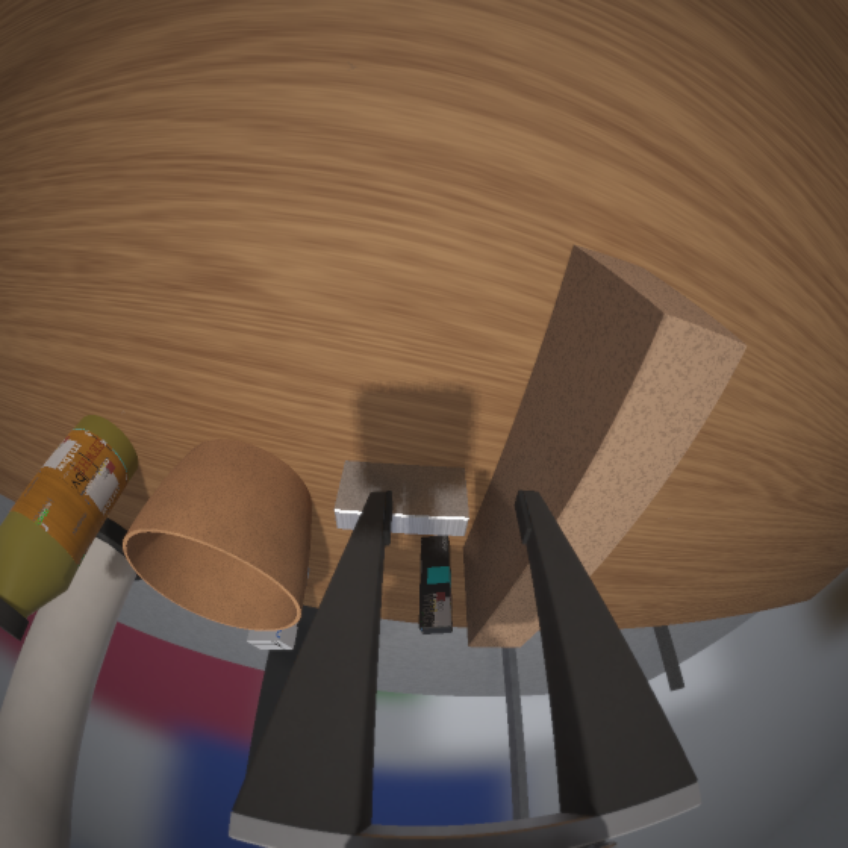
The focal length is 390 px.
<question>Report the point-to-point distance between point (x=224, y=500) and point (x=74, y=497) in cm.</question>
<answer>10.4 cm</answer>
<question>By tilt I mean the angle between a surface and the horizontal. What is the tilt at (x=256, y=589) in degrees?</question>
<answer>85 deg</answer>
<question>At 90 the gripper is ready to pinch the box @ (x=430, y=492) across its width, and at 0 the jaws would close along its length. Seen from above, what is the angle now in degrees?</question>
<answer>3 deg</answer>
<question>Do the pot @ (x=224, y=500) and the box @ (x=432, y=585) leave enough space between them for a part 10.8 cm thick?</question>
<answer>no</answer>
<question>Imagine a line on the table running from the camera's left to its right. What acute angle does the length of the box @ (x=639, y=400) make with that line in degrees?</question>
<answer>81 deg</answer>
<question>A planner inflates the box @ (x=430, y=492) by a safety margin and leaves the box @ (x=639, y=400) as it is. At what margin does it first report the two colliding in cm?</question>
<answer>1.6 cm</answer>
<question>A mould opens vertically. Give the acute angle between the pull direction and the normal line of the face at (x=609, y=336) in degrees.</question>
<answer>90 deg</answer>
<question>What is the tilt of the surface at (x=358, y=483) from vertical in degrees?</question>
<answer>0 deg</answer>
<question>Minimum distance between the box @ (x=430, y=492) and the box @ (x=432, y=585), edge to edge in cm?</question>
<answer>4.8 cm</answer>
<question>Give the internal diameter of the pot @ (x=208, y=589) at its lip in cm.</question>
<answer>10.1 cm</answer>
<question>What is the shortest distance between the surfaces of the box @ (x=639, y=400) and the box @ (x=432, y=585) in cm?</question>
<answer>1.0 cm</answer>
